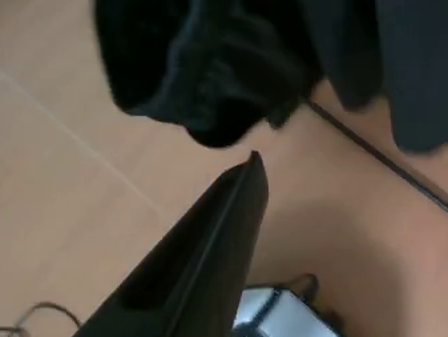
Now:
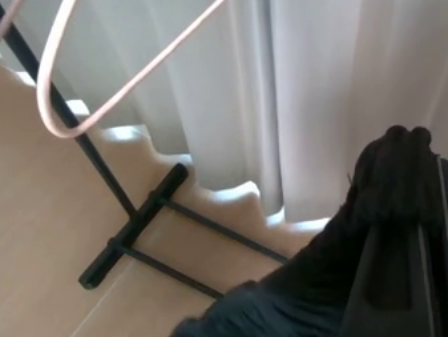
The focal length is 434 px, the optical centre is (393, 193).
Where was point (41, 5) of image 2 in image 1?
out of view
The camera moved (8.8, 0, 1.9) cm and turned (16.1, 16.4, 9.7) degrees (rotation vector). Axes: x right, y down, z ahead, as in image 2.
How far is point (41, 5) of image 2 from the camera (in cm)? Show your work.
In image 1: out of view, so can't triangulate
Depth ≈ 92.5 cm
